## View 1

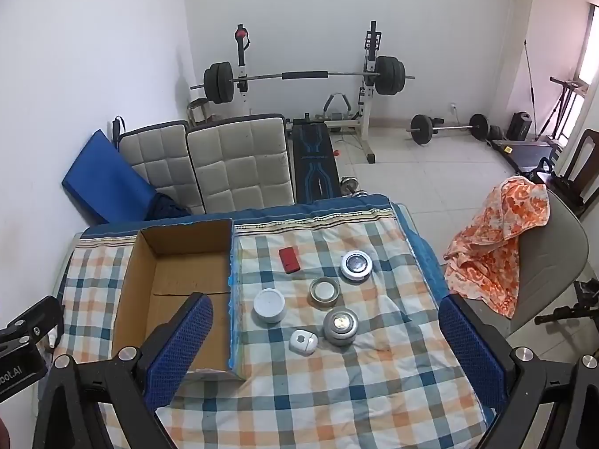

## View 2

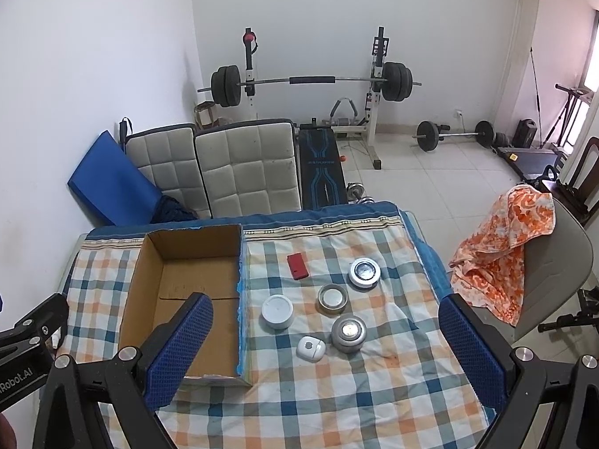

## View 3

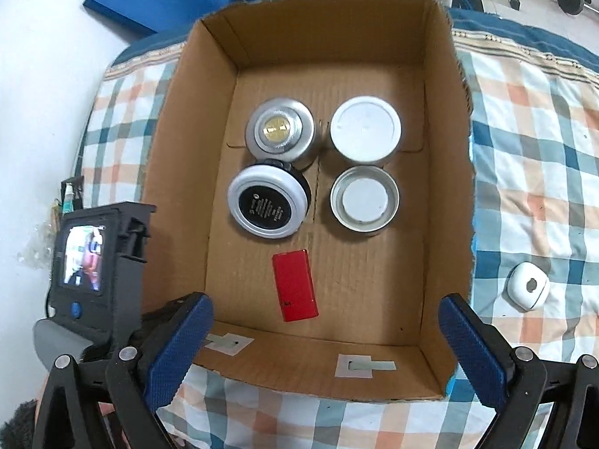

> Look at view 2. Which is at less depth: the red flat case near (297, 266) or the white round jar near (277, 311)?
The white round jar sits closer.
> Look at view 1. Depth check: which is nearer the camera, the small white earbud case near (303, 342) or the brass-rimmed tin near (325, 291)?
The small white earbud case is closest.
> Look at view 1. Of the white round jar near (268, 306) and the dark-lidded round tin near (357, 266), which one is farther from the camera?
The dark-lidded round tin is the farther one.
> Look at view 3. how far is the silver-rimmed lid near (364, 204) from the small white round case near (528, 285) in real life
Just about 21.1 cm.
